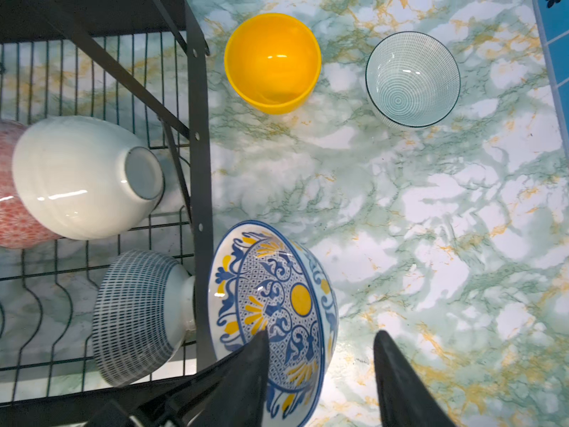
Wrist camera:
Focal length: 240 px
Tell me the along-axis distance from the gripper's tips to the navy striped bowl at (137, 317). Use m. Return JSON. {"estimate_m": 0.073}
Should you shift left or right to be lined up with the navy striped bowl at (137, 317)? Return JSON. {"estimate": "left"}
